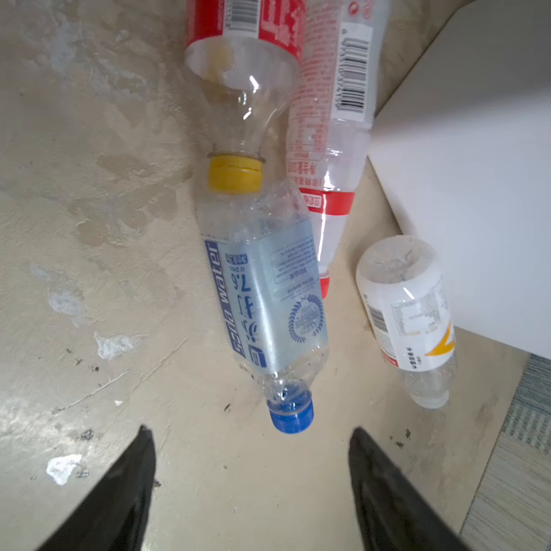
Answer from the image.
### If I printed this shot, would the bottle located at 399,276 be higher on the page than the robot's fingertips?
yes

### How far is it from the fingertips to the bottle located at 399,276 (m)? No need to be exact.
0.19 m

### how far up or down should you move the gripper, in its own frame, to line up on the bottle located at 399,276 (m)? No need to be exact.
down: 0.03 m

